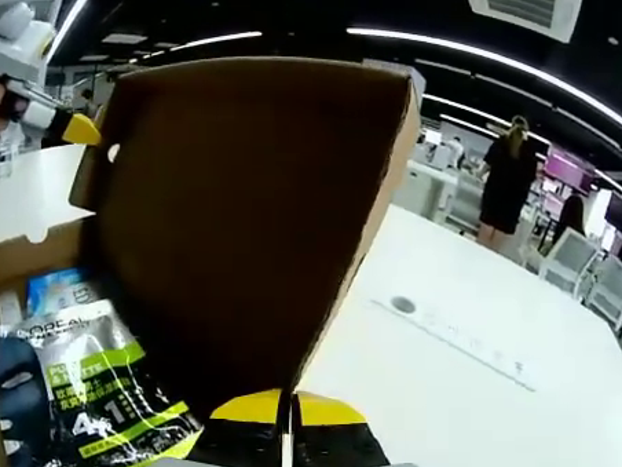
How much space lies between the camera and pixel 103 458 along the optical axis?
8.4 cm

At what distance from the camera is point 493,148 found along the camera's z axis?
7.323ft

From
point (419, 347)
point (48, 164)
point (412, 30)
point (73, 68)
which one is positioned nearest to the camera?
point (419, 347)

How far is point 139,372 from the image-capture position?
0.480ft

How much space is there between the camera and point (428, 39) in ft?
9.999

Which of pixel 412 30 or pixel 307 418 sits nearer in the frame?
pixel 307 418

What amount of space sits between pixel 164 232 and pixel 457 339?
0.389m

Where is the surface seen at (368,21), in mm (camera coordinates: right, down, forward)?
(885, -3055, 3323)

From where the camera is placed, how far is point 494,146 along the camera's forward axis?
7.256ft

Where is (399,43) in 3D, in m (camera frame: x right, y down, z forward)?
(1.588, -3.285, 4.088)

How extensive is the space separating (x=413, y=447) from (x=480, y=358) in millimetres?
195

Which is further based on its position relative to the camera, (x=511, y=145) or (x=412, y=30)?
(x=412, y=30)

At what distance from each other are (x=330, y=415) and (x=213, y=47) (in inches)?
257.97

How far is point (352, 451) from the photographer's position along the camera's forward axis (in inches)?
2.42

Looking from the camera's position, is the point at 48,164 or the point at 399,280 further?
the point at 48,164

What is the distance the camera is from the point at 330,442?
0.066m

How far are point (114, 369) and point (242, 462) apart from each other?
0.140m

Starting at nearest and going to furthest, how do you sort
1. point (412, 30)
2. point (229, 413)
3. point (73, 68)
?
point (229, 413) < point (412, 30) < point (73, 68)

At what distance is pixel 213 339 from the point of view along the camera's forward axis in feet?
0.551

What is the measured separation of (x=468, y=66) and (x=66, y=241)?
5613 mm

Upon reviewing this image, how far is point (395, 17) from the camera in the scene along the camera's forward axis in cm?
301.9

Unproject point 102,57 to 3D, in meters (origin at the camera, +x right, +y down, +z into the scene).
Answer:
(-4.258, -3.902, 4.143)

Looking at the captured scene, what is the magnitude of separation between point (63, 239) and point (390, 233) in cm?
66.6
